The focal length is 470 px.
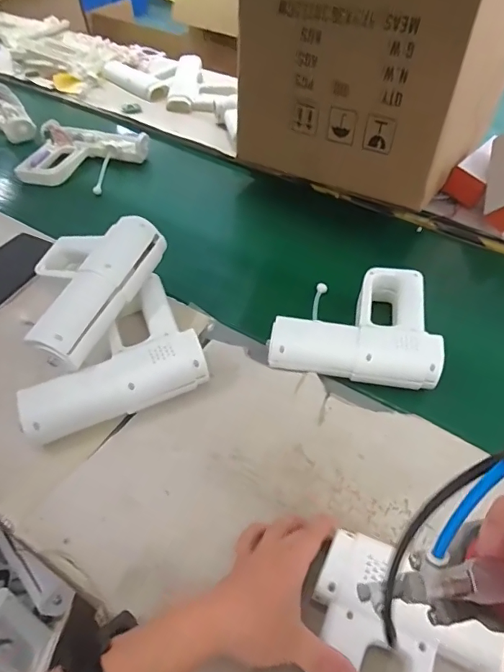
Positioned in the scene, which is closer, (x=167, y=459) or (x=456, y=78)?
(x=167, y=459)

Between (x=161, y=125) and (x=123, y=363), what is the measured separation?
0.766 m

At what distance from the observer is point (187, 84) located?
3.705 feet

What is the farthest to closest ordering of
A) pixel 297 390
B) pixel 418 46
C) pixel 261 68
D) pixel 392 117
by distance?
pixel 261 68 → pixel 392 117 → pixel 418 46 → pixel 297 390

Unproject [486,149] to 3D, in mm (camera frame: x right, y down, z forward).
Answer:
(424, -336, 839)

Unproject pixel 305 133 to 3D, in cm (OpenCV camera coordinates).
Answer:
(9.0, -34.2, 78.7)

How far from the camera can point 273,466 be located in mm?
508

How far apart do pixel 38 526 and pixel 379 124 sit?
0.703 meters

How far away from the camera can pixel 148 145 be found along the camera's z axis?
3.128 feet

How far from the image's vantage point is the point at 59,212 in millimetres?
993

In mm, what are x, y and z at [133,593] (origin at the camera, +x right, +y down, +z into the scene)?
(-108, 235, 425)

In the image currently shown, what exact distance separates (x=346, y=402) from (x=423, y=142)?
419 millimetres

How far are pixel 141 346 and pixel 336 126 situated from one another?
0.475m

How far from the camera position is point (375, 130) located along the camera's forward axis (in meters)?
0.719

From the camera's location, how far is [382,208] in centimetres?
84.5

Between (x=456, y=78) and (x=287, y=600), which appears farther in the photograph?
(x=456, y=78)

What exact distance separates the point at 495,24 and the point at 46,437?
801 mm

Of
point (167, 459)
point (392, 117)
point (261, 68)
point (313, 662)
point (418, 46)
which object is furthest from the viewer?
point (261, 68)

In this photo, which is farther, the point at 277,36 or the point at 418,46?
the point at 277,36

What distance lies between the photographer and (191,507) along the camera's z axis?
1.571 feet

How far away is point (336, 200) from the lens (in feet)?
2.877

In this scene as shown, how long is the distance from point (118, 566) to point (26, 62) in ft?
4.407

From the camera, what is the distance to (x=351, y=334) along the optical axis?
0.571 m
